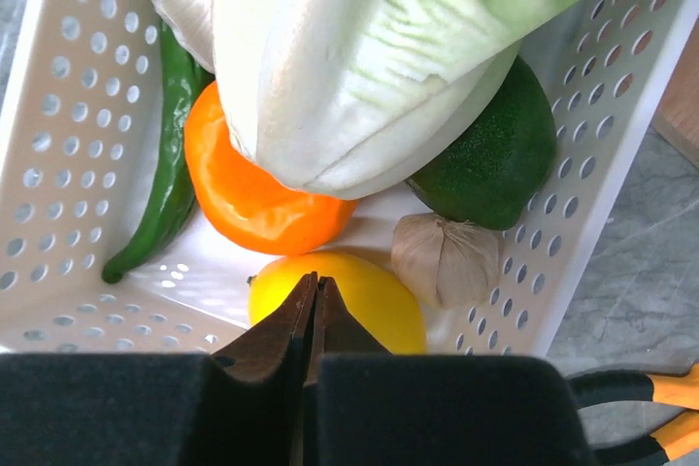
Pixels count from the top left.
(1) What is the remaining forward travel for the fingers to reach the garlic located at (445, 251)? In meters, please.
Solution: Around 0.027 m forward.
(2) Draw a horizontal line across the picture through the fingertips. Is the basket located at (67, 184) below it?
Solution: No.
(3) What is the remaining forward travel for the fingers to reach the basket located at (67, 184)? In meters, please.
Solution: Around 0.052 m forward.
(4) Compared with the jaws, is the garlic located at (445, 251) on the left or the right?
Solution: Easy: right.
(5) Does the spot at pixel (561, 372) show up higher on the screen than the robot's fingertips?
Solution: No.
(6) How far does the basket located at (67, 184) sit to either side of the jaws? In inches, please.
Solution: That's 4.4 in to the left.
